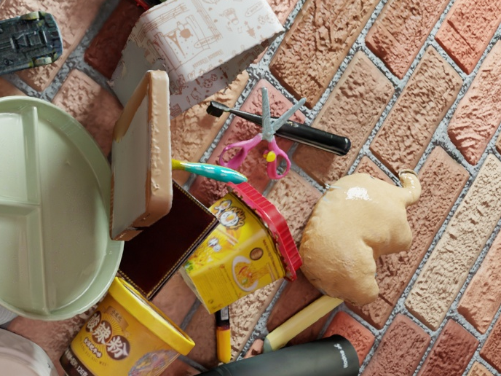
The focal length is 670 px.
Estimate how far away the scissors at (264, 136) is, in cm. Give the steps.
Edge pixels: (302, 98), (281, 178)
Real size across the line of sight ≈ 10.2 cm
Apparent size = sqrt((302 - 281)^2 + (178 - 98)^2) = 83 px
Depth = focal length * real size / apparent size = 670 * 10.2 / 83 = 82.3 cm
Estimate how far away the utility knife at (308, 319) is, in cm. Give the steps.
Edge pixels: (262, 352), (336, 297)
Real size across the line of sight ≈ 12.7 cm
Apparent size = sqrt((336 - 262)^2 + (352 - 297)^2) = 92 px
Depth = focal length * real size / apparent size = 670 * 12.7 / 92 = 92.5 cm
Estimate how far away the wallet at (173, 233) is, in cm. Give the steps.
Edge pixels: (198, 200), (130, 282)
Real size across the line of sight ≈ 12.1 cm
Apparent size = sqrt((198 - 130)^2 + (282 - 200)^2) = 107 px
Depth = focal length * real size / apparent size = 670 * 12.1 / 107 = 75.8 cm
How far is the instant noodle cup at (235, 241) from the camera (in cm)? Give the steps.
Edge pixels: (179, 271), (286, 222)
Real size across the line of sight ≈ 13.8 cm
Apparent size = sqrt((286 - 179)^2 + (271 - 222)^2) = 118 px
Depth = focal length * real size / apparent size = 670 * 13.8 / 118 = 78.4 cm
